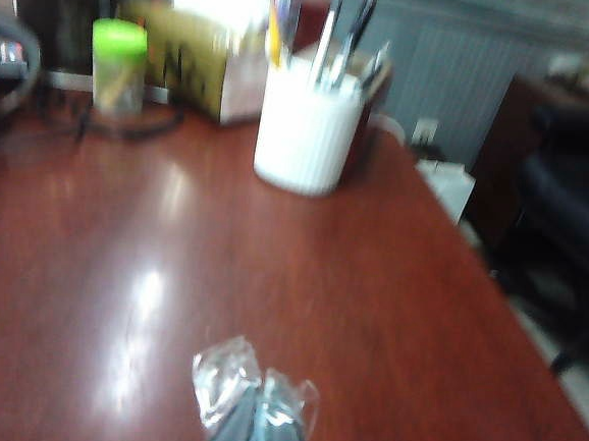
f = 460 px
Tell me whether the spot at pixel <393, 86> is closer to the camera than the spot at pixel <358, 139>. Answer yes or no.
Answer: no
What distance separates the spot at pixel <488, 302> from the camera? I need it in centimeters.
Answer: Along the camera's viewing axis, the spot at pixel <488, 302> is 34.7cm out.
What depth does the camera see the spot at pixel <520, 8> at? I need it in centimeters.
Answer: The spot at pixel <520, 8> is at a depth of 157.6cm.
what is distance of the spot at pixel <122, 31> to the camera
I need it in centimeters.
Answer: In this image, the depth of the spot at pixel <122, 31> is roughly 46.5cm.
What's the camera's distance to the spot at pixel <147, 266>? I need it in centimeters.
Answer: The picture puts the spot at pixel <147, 266> at a depth of 31.3cm.
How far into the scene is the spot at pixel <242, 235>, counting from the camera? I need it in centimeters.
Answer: From the lens, the spot at pixel <242, 235> is about 35.8cm away.
